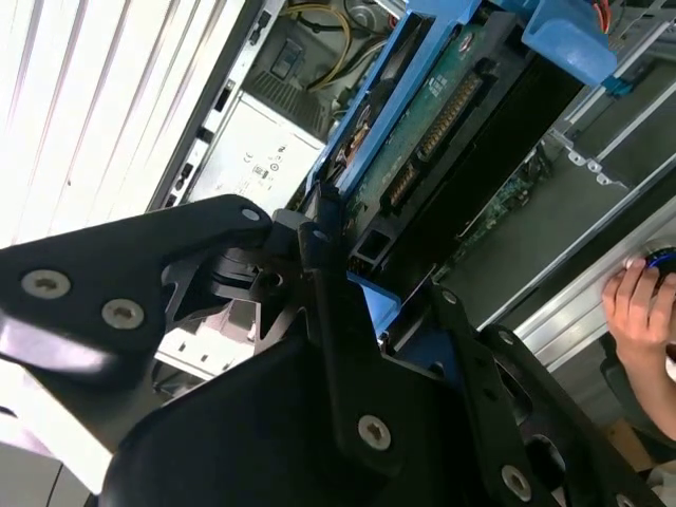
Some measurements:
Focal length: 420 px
the spot at (452, 229) or the spot at (126, 236) in front:
The spot at (126, 236)
distance from the spot at (452, 229) to the spot at (583, 387):
85.4 inches
camera-to-spot at (314, 473) distance:
2.4 inches
distance from camera to the spot at (238, 333):
18.5 inches
distance from camera to the spot at (313, 395):
2.8 inches
